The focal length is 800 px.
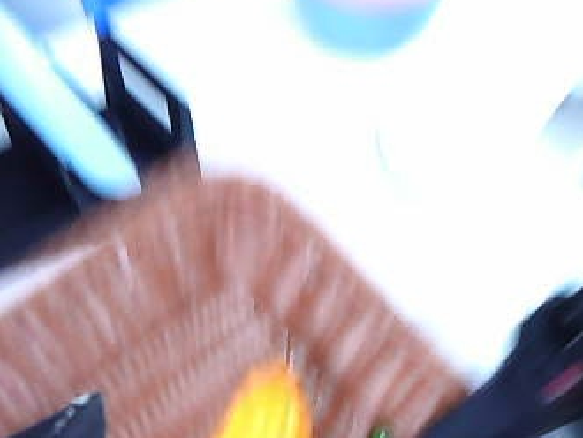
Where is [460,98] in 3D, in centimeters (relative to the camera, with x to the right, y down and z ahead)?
(15.0, -10.8, 70.9)

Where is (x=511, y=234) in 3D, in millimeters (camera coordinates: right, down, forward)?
(170, 11, 606)

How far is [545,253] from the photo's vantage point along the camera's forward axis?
1.941 ft

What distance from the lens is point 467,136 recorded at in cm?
67.6

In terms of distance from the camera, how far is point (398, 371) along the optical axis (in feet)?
1.242

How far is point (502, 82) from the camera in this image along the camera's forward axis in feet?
2.381

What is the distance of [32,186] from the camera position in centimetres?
61.5

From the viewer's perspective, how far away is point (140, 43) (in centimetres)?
76.8

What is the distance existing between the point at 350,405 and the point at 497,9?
538 mm

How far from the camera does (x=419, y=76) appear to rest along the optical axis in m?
0.728

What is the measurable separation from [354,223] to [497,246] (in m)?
0.111

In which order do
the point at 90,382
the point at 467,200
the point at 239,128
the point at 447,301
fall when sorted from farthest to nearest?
the point at 239,128, the point at 467,200, the point at 447,301, the point at 90,382

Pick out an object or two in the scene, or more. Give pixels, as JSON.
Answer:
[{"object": "basket", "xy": [205, 309]}]

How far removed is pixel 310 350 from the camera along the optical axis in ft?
1.401

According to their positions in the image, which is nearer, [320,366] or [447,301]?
[320,366]

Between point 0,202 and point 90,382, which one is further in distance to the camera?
point 0,202

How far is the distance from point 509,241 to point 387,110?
0.171 meters

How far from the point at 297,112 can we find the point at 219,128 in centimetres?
6.9
